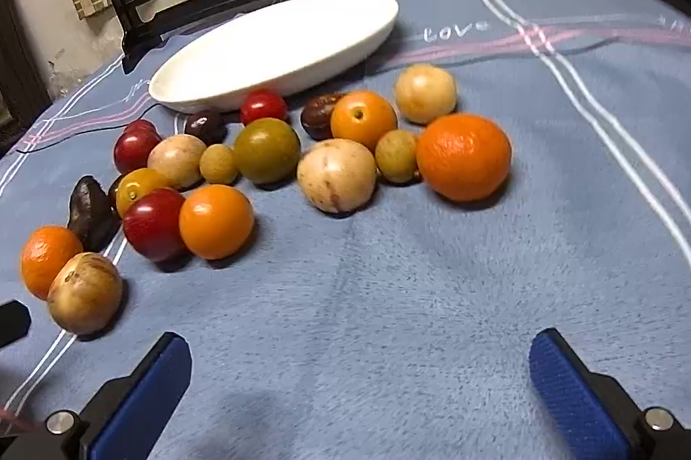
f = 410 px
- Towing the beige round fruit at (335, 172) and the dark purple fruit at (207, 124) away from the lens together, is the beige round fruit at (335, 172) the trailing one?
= yes
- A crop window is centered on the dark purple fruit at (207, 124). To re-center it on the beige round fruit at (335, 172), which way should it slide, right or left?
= right
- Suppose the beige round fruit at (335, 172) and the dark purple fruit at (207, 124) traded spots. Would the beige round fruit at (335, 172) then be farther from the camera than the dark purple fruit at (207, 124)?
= yes
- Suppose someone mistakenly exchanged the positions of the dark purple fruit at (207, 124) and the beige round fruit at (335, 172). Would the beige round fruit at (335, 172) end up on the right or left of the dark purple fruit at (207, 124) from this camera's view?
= left
